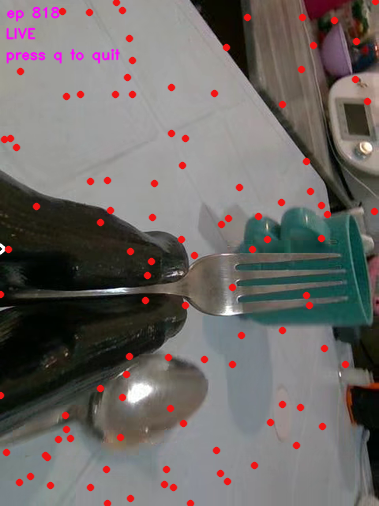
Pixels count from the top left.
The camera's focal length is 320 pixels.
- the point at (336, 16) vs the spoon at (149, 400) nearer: the spoon at (149, 400)
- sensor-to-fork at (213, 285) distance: 11.7cm
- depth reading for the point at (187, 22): 28.3cm
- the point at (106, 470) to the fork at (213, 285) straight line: 10.0cm
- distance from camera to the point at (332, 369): 49.1cm
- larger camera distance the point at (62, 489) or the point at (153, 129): the point at (153, 129)
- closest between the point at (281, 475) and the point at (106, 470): the point at (106, 470)
